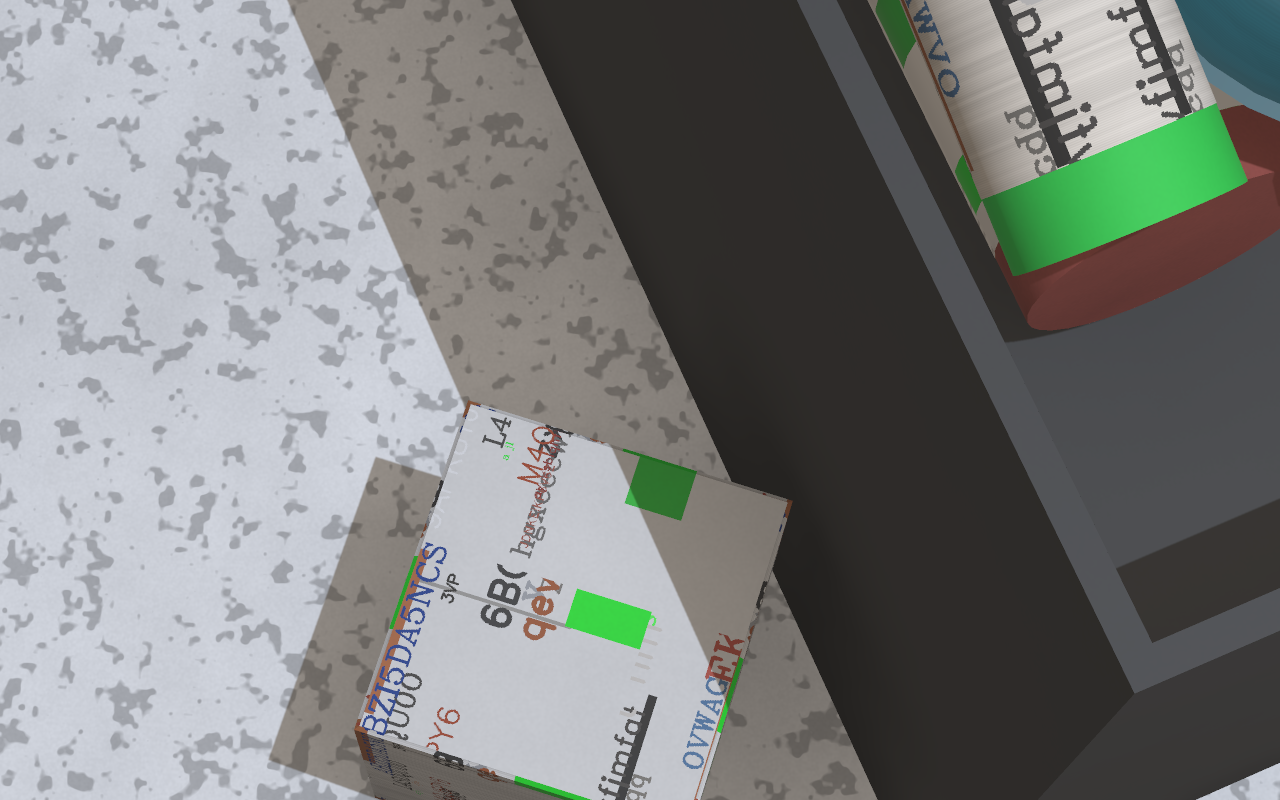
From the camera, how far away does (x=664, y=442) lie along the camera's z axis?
25.09 inches

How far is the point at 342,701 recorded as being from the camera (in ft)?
2.032

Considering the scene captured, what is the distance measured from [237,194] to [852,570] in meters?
0.176

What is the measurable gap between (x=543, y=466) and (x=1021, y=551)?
0.150 metres

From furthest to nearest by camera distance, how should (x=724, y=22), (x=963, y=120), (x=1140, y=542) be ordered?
1. (x=1140, y=542)
2. (x=963, y=120)
3. (x=724, y=22)

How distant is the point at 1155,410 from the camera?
0.639 metres

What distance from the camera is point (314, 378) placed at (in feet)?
2.097

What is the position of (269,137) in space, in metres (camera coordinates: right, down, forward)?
(-0.079, -0.056, 0.655)

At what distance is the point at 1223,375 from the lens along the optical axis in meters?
0.642

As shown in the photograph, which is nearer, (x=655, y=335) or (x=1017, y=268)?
(x=1017, y=268)

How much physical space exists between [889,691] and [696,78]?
0.123m

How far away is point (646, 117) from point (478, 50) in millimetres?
103

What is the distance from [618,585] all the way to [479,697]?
0.032 metres

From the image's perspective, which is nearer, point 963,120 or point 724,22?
point 724,22

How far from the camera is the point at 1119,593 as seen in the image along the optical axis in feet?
1.325

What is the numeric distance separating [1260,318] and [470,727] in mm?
205

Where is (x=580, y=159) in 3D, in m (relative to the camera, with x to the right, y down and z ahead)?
(-0.013, -0.051, 0.655)

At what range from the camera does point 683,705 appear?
547 millimetres

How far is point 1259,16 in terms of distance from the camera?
587 millimetres

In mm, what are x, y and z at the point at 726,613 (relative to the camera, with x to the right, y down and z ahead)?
(16, 38, 552)

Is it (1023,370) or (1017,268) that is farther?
(1023,370)

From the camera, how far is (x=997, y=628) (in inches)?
18.09

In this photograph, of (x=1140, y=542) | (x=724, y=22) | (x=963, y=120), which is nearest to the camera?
(x=724, y=22)
